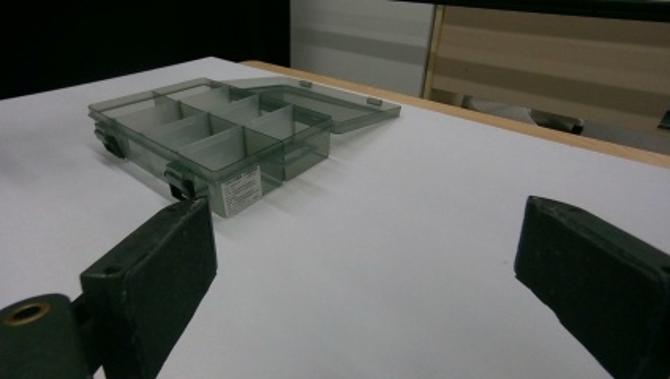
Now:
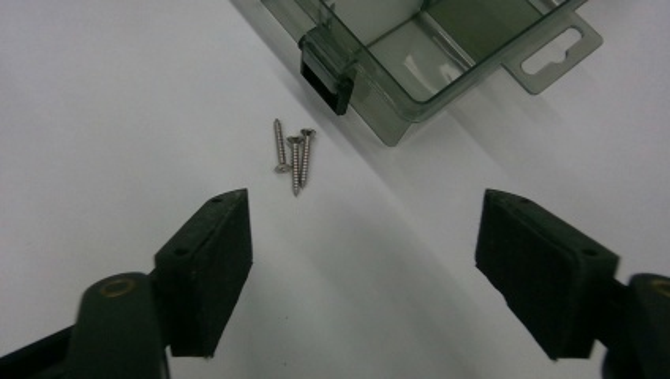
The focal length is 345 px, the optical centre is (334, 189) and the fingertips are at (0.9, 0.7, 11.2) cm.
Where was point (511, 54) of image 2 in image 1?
[264, 153]
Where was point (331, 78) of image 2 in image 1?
[179, 182]
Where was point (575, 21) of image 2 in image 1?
[305, 142]
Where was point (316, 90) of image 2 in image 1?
[176, 197]
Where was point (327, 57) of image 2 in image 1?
[177, 173]
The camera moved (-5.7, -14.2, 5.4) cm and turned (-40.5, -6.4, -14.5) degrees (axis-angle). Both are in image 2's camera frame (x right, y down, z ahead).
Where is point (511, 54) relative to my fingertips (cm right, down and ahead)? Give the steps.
Match in image 1: (264, 153)
Lens distortion: small
Without the rotation = (264, 153) rotated by (40.5, 6.4, 14.5) degrees = (340, -189)
Disparity in y = -189 - 54 = -243 px
Pixels from centre = -189 - 189 = -378 px
Depth = (focal length * move down - pixels from centre * move ahead) / disparity = (345 * (-14.2) - (-378) * 5.4) / (-243) = (-4899 - (-2041.2)) / (-243) = -2857.8 / (-243) = 11.8 cm
Right of the camera = (x - centre x) * depth / focal length = (511 - 334) * 11.8 / 345 = 6.1 cm
Down from the camera = (y - centre y) * depth / focal length = (54 - 189) * 11.8 / 345 = -4.6 cm
From the fingertips = (right, down, depth) - fingertips = (6.1, -4.6, 11.8) - (0.9, 0.7, 11.2) = (5.2, -5.3, 0.6) cm
Between the fingers? no
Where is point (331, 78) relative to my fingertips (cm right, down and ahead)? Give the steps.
Match in image 1: (179, 182)
Lens distortion: small
Without the rotation = (179, 182) rotated by (40.5, 6.4, 14.5) degrees = (222, -162)
Disparity in y = -162 - 78 = -240 px
Pixels from centre = -162 - 189 = -351 px
Depth = (focal length * move down - pixels from centre * move ahead) / disparity = (345 * (-14.2) - (-351) * 5.4) / (-240) = (-4899 - (-1895.4)) / (-240) = -3003.6 / (-240) = 12.5 cm
Right of the camera = (x - centre x) * depth / focal length = (331 - 334) * 12.5 / 345 = -0.1 cm
Down from the camera = (y - centre y) * depth / focal length = (78 - 189) * 12.5 / 345 = -4.0 cm
From the fingertips = (right, down, depth) - fingertips = (-0.1, -4.0, 12.5) - (0.9, 0.7, 11.2) = (-1.0, -4.7, 1.3) cm
Between the fingers? no
